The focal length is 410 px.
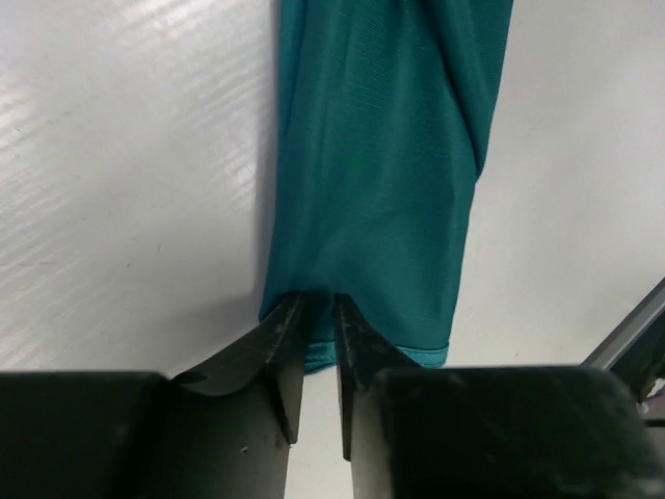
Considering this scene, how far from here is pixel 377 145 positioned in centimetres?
15.1

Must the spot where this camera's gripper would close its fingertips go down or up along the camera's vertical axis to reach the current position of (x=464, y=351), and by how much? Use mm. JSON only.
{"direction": "down", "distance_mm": 39}

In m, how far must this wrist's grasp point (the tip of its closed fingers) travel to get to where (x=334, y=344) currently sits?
0.028

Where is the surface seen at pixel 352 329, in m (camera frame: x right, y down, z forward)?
(0.004, 0.019, 0.104)

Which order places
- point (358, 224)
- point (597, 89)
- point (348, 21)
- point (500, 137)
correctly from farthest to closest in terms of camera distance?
point (597, 89) > point (500, 137) > point (358, 224) > point (348, 21)

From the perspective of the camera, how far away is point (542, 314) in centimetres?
26.1

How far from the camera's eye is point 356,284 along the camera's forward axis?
16.6 cm

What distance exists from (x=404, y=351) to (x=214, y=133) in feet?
0.424

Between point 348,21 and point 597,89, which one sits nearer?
point 348,21

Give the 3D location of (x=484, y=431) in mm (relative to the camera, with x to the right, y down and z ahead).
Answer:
(11, 14, 31)

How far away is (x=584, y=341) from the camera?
30.7 cm

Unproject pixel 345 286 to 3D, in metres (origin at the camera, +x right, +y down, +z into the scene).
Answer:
(0.004, 0.012, 0.163)

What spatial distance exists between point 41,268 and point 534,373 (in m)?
0.126

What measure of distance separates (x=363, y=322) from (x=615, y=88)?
208 millimetres

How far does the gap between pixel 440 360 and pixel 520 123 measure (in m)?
0.121

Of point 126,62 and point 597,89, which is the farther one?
point 597,89

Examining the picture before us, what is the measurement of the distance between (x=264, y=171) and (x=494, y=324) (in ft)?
0.552

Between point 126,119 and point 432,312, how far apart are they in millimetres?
145

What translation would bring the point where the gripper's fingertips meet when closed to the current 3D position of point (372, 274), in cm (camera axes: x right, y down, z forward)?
(2.1, -0.8, 1.9)

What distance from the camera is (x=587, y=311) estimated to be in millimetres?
292

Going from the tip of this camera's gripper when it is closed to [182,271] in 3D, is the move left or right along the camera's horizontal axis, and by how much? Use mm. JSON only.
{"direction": "left", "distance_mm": 44}

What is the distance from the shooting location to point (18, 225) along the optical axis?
0.346 feet

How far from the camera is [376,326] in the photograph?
0.178 m

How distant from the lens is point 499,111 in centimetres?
17.8

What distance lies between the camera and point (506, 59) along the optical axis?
17.0 cm

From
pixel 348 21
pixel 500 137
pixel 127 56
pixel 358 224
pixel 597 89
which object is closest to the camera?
pixel 127 56

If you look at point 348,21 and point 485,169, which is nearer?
point 348,21
